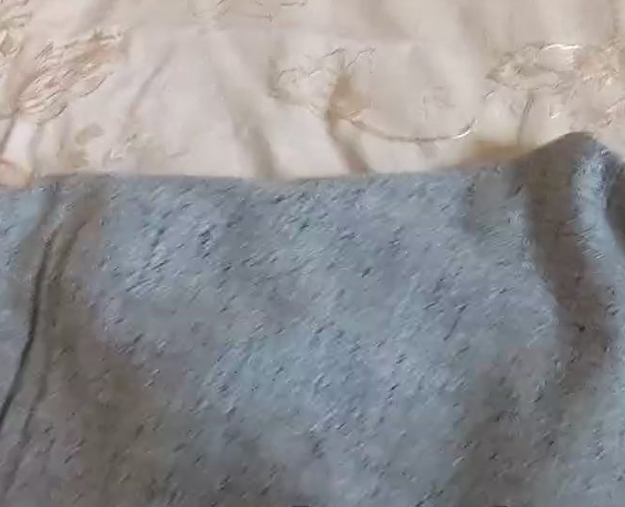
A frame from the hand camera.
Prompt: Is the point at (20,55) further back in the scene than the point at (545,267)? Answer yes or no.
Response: Yes

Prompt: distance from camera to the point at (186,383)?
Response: 22.4 centimeters

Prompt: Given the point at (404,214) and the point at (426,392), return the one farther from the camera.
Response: The point at (404,214)

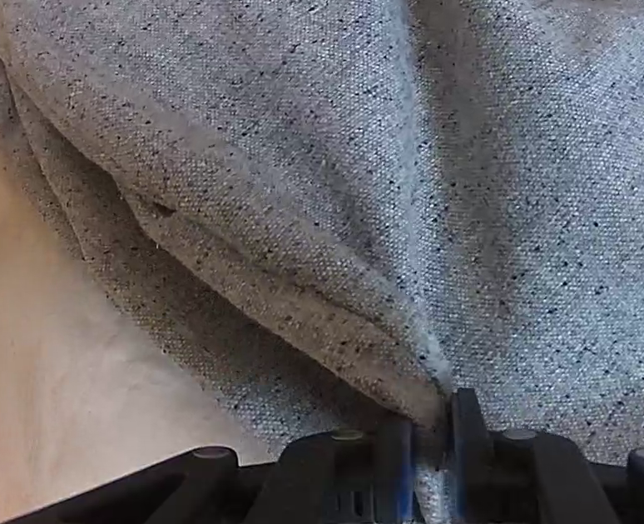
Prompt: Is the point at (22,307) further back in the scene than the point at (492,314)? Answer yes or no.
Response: Yes

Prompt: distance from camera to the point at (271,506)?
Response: 7.9 centimeters

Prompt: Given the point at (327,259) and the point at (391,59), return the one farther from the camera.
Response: The point at (391,59)

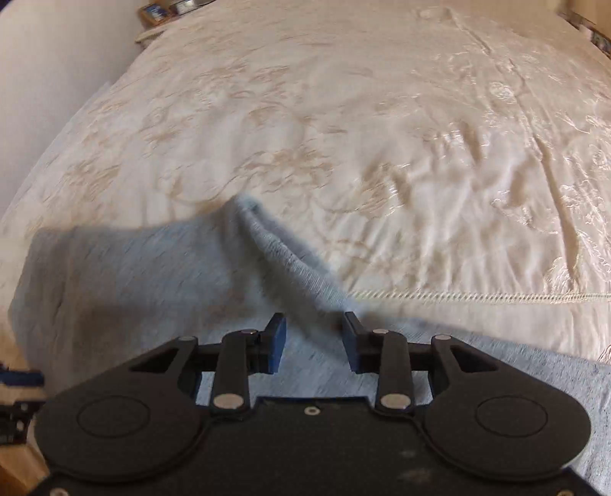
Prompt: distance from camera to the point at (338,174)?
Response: 24.2 centimeters

